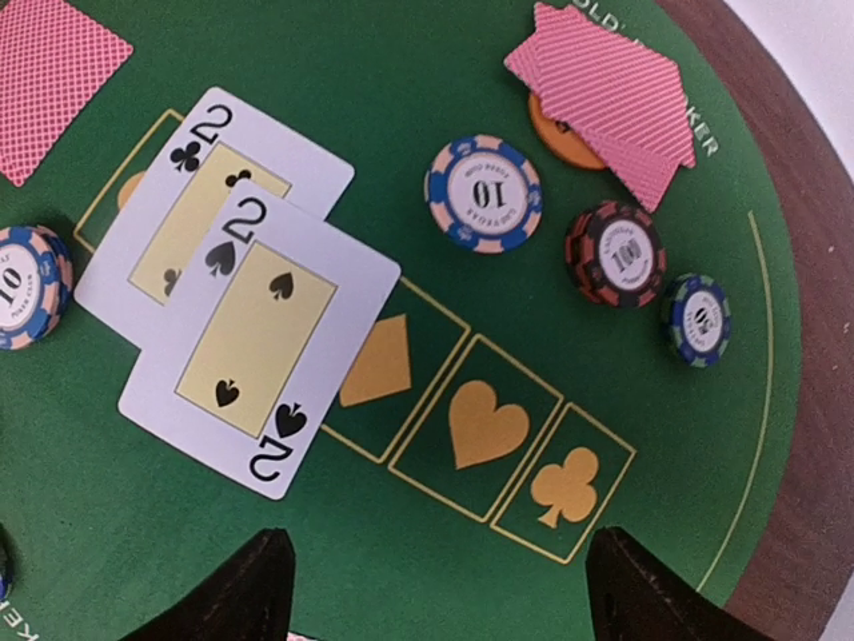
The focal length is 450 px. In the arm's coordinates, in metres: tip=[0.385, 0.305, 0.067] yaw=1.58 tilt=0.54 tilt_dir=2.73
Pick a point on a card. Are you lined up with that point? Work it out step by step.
Card: at (280, 297)
Where the gripper would land: (401, 491)
Offset right in the image ≈ -0.037 m
Offset up in the image ≈ 0.065 m
Image right, in the arm's axes = (cos(yaw), sin(yaw)) = (cos(1.58), sin(1.58)) = (-0.009, 1.000)
Image up, in the arm's axes = (-sin(yaw), cos(yaw)) = (-1.000, -0.009)
Move = offset right · image right + offset up · image up = -0.037 · (-0.009, 1.000) + 0.065 · (-1.000, -0.009) = (-0.065, -0.038) m
New position = tip + move = (0.385, 0.305) + (-0.065, -0.038) = (0.320, 0.267) m
Length of the move = √((-0.065)² + (-0.038)²) = 0.075 m
Lined up (within 0.02 m)? 0.075 ≥ 0.02, so no
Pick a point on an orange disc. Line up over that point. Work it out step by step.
Orange disc: at (565, 143)
Where the gripper would land: (401, 491)
Offset right in the image ≈ 0.065 m
Offset up in the image ≈ 0.126 m
Image right, in the arm's axes = (cos(yaw), sin(yaw)) = (cos(1.58), sin(1.58)) = (-0.009, 1.000)
Image up, in the arm's axes = (-sin(yaw), cos(yaw)) = (-1.000, -0.009)
Move = offset right · image right + offset up · image up = 0.065 · (-0.009, 1.000) + 0.126 · (-1.000, -0.009) = (-0.127, 0.064) m
New position = tip + move = (0.385, 0.305) + (-0.127, 0.064) = (0.258, 0.369) m
Length of the move = √((-0.127)² + 0.064²) = 0.142 m
Lined up to begin with (within 0.02 m)? 0.142 ≥ 0.02, so no
